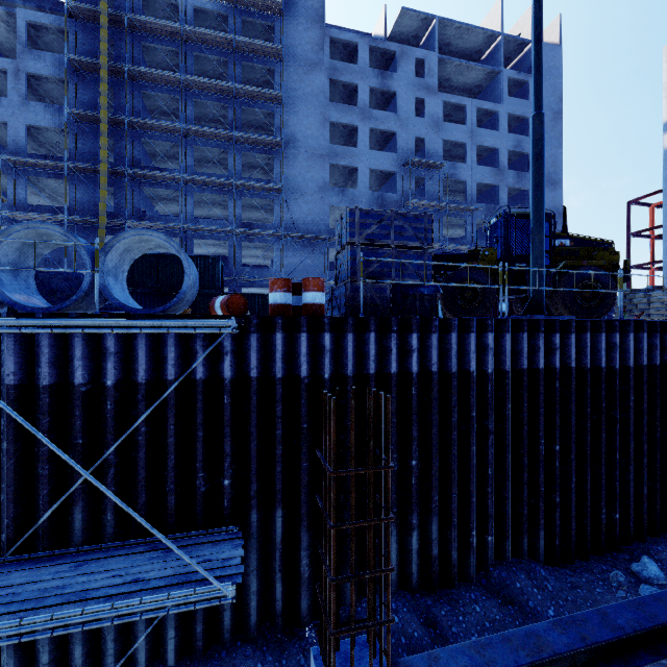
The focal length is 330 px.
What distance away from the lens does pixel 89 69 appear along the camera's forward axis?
26141 millimetres

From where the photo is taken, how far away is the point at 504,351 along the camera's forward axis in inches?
319

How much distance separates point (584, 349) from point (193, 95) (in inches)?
1348

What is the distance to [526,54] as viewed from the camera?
125 ft

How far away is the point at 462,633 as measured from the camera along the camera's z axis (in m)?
6.83

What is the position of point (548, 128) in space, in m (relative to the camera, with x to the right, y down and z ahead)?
(24.38, -23.20, 37.78)

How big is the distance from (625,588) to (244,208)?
35.6 m

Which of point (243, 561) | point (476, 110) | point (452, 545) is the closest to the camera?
point (243, 561)

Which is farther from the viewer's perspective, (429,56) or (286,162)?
(429,56)

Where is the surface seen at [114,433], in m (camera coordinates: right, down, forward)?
(-3.96, 1.80, 6.02)

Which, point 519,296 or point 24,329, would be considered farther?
point 519,296

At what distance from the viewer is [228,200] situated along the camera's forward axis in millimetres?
29281

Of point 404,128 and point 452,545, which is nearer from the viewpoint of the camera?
point 452,545

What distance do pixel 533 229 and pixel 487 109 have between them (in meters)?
35.8

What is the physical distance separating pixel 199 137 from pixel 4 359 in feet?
95.4

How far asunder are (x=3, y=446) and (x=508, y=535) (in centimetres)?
1055

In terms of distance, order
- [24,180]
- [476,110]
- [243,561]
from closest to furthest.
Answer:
1. [243,561]
2. [24,180]
3. [476,110]

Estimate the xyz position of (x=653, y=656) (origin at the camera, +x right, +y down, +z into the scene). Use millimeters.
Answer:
(3320, 3342, 3455)

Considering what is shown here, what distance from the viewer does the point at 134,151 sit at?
27453mm

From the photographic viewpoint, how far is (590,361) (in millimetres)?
8898

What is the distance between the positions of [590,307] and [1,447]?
15.9 meters

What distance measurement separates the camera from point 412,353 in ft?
24.5

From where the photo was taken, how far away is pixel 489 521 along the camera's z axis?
26.1ft
